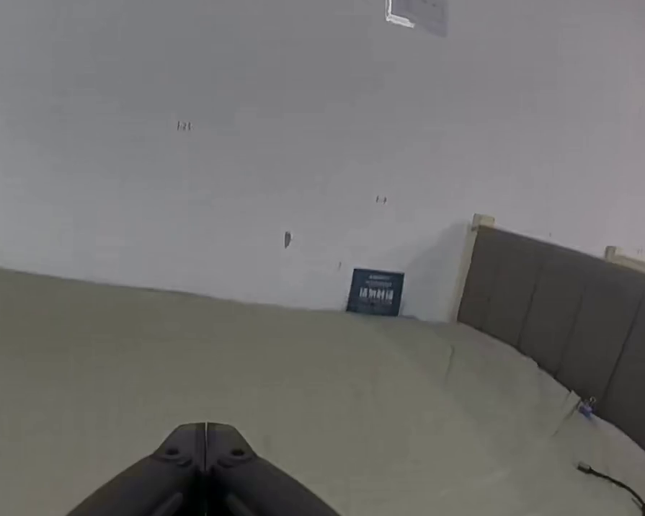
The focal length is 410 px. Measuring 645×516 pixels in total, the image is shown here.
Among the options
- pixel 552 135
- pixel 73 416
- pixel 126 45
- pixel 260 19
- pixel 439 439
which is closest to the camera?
pixel 73 416

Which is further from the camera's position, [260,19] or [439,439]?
[260,19]

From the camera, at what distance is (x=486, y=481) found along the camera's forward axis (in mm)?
506

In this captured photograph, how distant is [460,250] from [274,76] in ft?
2.647

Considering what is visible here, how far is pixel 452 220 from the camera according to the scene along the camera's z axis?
1321 mm

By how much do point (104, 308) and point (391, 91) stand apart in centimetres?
101.2

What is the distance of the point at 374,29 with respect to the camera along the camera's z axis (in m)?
1.140

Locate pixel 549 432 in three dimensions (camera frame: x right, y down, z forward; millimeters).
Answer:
(417, 297, 631)

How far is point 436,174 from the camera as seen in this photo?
4.188ft

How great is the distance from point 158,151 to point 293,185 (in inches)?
15.66

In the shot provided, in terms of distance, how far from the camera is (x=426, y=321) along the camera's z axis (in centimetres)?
122.5

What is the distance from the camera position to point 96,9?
91.0cm

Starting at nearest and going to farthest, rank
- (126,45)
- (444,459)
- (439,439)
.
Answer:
(444,459) < (439,439) < (126,45)

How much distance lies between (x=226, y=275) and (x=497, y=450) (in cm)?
84.7

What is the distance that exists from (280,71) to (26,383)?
3.307ft

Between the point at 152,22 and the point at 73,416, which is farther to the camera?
the point at 152,22

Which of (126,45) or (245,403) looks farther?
(126,45)

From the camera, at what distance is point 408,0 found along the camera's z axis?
1.149m

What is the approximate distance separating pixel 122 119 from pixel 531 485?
4.023 ft

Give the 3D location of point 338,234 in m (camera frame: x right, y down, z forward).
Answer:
(0.048, -0.069, 1.228)

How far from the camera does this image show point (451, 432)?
622 mm

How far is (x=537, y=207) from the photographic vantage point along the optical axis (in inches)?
55.64

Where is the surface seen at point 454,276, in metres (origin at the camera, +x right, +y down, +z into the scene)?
(0.447, 0.062, 1.357)
